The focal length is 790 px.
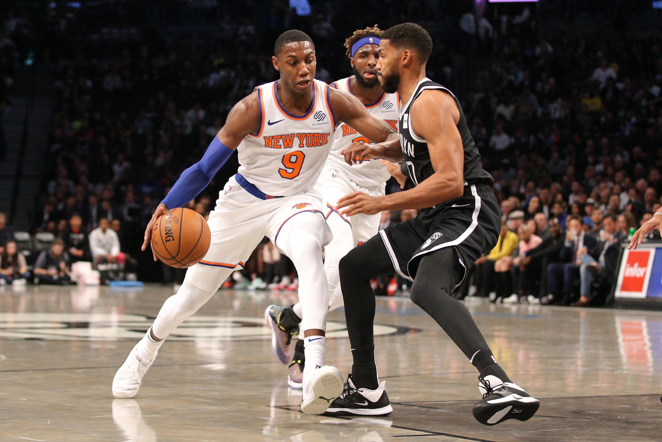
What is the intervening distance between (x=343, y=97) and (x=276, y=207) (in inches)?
31.3

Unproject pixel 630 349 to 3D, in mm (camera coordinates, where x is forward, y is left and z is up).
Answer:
(6973, -2655, -1139)

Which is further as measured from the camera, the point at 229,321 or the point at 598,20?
the point at 598,20

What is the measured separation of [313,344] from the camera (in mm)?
4117

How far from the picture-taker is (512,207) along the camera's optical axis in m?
14.6

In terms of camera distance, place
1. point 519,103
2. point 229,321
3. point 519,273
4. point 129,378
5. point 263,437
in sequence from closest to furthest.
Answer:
point 263,437 → point 129,378 → point 229,321 → point 519,273 → point 519,103

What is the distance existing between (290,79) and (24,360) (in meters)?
2.94

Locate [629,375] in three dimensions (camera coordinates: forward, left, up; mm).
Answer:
(5473, -2075, -1072)

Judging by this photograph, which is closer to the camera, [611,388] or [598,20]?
[611,388]

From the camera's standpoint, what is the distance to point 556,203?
14.2 metres

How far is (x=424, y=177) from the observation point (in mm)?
4184

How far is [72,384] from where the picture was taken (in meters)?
4.83

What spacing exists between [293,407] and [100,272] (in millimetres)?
14426

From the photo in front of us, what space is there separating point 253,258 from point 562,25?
37.0 ft

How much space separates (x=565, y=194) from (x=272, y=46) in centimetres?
1256

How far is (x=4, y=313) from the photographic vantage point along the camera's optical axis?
9.74 meters

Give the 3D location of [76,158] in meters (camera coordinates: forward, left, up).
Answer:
(22.16, 7.17, 1.75)

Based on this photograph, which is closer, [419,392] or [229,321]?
[419,392]

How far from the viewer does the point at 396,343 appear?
23.7 feet

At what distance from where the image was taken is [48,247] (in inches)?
717

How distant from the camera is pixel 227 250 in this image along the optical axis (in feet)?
15.7

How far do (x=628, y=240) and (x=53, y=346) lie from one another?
28.6 ft

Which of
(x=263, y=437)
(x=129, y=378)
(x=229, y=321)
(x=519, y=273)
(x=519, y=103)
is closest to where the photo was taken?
(x=263, y=437)
